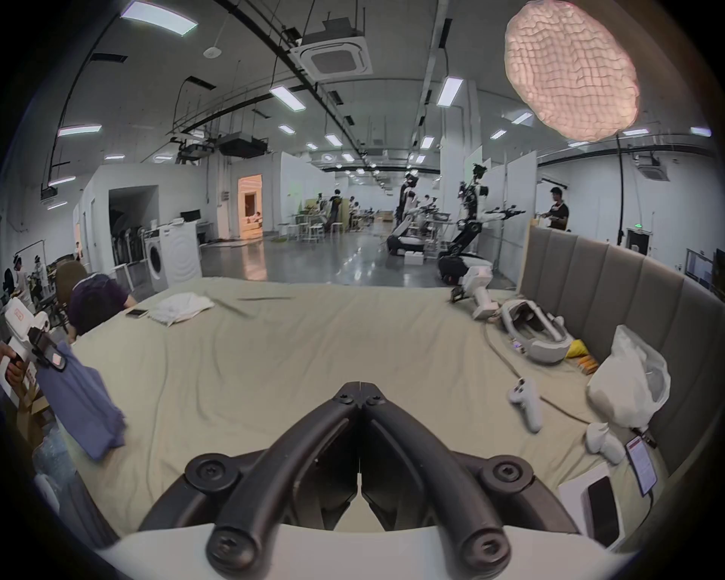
* **the spot at x=399, y=428 vs the spot at x=279, y=330 closest:** the spot at x=399, y=428
* **farther object (the spot at x=352, y=204 | the spot at x=467, y=198):** the spot at x=352, y=204
* **lens-to-spot at x=478, y=244 distance:** 3.9 meters
* **the spot at x=352, y=204 → the spot at x=279, y=330 length:** 6.4 meters
* **range to the spot at x=273, y=137:** 5.7 meters
